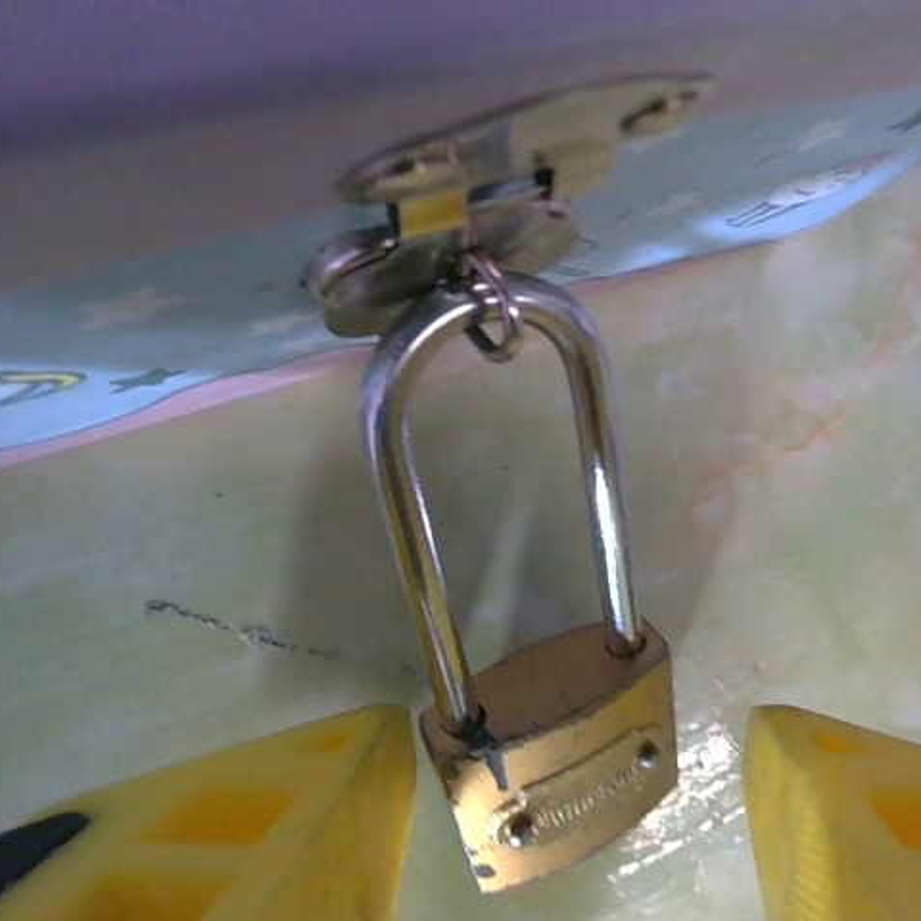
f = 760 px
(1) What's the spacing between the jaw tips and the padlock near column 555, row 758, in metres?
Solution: 0.012
